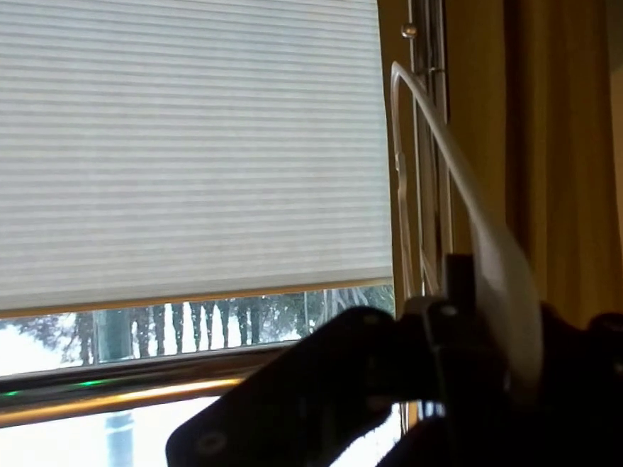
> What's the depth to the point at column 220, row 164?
approx. 1145 millimeters
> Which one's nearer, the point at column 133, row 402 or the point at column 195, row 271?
the point at column 133, row 402
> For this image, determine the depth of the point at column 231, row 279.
approx. 1146 millimeters
